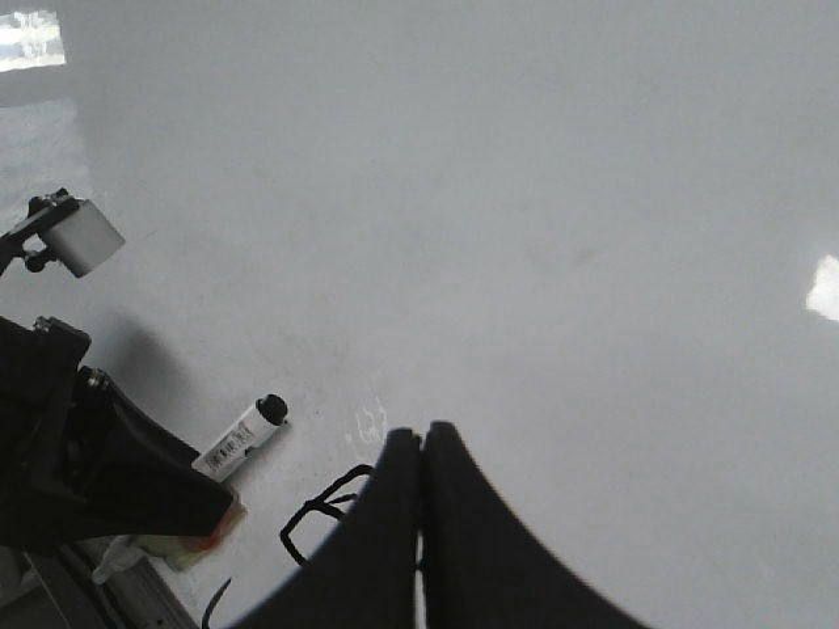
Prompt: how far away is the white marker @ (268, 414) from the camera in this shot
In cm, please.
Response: I'd say 29.5cm.

